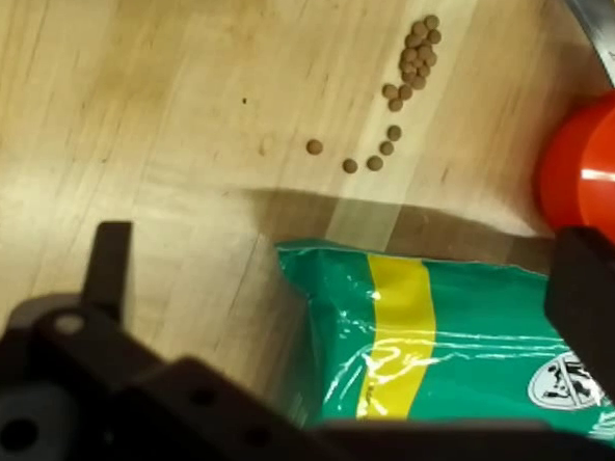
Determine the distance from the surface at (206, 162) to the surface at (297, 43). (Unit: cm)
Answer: From the surface at (206, 162) to the surface at (297, 43) it is 5.8 centimeters.
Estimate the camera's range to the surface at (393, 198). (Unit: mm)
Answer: From the viewpoint of this photo, the surface at (393, 198) is 319 millimeters away.
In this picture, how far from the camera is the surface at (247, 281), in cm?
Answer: The surface at (247, 281) has a depth from the camera of 31.5 centimeters.
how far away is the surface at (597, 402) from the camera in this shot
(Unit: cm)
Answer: Seen from the camera, the surface at (597, 402) lies at a depth of 30.9 centimeters.
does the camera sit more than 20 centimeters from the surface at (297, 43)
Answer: Yes.
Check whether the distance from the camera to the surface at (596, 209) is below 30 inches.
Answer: Yes.
